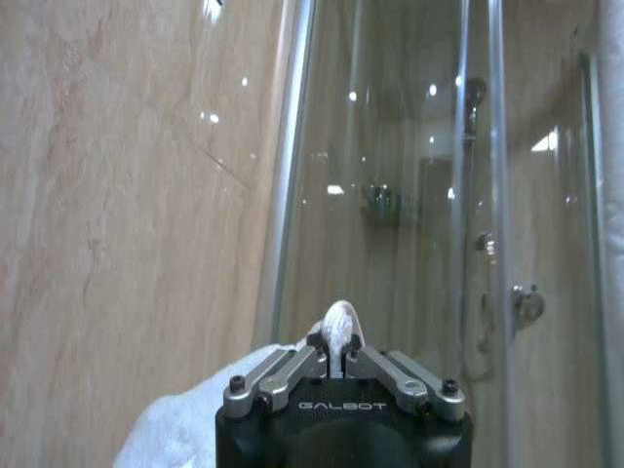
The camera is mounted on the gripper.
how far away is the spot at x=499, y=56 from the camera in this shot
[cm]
61.1 centimetres
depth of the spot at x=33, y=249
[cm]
30.3 centimetres
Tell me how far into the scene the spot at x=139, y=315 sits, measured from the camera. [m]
0.398 metres
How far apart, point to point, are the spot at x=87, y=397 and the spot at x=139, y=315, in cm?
8.4 centimetres
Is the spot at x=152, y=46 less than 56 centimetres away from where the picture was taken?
Yes
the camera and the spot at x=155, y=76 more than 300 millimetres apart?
Yes
